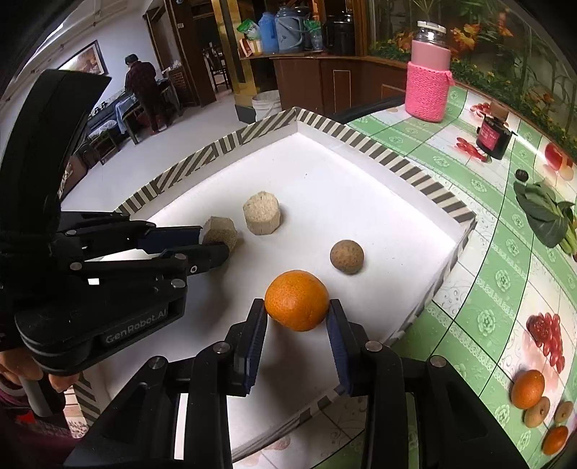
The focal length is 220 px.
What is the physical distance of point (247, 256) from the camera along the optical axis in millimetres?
165

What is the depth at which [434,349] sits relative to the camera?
11.5cm

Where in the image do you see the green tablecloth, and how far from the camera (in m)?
[480,274], 0.137 m

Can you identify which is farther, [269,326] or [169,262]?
[269,326]

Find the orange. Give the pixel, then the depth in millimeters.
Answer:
(296, 300), 104 millimeters

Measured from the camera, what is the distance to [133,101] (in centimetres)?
206.8

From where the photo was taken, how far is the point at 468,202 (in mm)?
179

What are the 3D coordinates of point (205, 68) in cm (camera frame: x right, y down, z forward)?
(-139.4, -281.9, 241.5)

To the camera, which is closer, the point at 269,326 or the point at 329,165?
the point at 269,326

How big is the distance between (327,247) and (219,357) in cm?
11.4

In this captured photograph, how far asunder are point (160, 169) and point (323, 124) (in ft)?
7.07

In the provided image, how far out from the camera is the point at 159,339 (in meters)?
0.13

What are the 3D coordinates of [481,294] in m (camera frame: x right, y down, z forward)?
(0.149, 0.037, 0.128)

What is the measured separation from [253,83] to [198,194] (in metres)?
1.94

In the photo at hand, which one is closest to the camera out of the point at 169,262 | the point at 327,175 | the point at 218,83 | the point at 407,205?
the point at 169,262

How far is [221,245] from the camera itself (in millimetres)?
151

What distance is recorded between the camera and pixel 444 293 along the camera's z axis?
0.444 ft

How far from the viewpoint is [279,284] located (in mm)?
111

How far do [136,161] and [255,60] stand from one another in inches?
73.36

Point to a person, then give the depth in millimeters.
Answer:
(142, 90), 1889 millimeters
